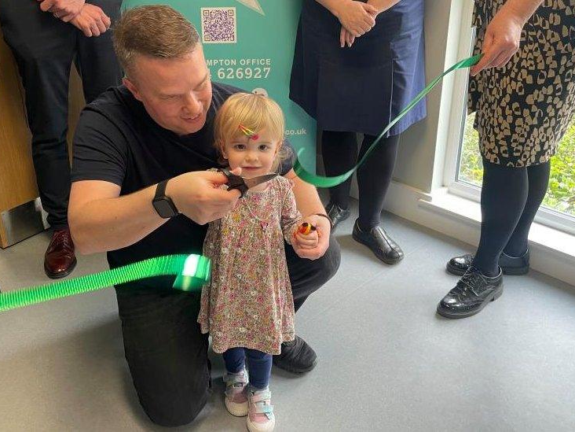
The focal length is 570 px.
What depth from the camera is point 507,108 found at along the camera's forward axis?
5.55 ft

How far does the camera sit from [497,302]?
6.69 feet

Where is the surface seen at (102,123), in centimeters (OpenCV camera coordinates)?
(-42, -21, 129)

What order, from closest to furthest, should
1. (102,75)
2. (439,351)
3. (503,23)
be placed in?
(503,23)
(439,351)
(102,75)

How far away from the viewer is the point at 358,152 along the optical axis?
245 cm

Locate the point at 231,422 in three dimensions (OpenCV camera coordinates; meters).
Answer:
(-0.15, 0.56, 1.55)

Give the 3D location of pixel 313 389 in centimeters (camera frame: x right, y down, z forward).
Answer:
(7, 50, 165)

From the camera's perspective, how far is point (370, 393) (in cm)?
163

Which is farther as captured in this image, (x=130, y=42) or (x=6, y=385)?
(x=6, y=385)

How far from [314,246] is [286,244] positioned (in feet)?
0.44

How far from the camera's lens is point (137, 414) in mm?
1573

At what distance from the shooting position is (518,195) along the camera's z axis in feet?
5.97

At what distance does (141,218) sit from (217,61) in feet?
4.34

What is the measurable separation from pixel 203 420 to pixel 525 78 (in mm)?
1297

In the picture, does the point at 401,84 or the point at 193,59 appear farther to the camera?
the point at 401,84

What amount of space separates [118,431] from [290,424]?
46 centimetres

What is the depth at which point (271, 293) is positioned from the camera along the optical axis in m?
1.38

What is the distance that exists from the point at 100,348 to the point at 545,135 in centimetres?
151

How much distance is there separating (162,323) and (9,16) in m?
1.25

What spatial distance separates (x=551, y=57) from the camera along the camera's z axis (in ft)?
5.19

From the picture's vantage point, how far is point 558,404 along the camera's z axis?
1.60 meters

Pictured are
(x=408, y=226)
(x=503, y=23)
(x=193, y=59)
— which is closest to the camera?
(x=193, y=59)

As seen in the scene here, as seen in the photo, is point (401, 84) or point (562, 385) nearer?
point (562, 385)
